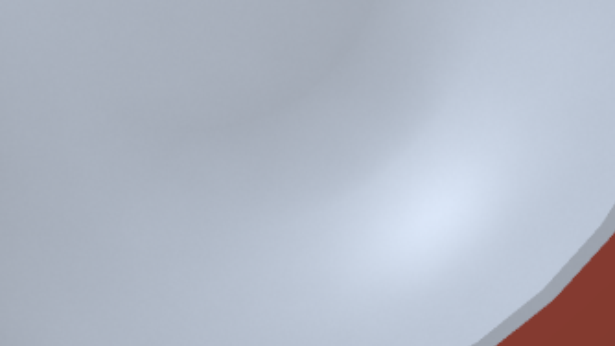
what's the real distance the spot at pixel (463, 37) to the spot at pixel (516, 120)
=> 2.0 cm
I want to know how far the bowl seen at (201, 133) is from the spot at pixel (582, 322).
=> 9.6 cm
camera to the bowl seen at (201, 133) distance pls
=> 21.4 cm
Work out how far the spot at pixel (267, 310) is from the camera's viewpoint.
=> 21.0 cm
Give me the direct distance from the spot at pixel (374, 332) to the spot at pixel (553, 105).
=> 5.6 cm
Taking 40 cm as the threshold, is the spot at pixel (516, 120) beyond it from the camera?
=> no
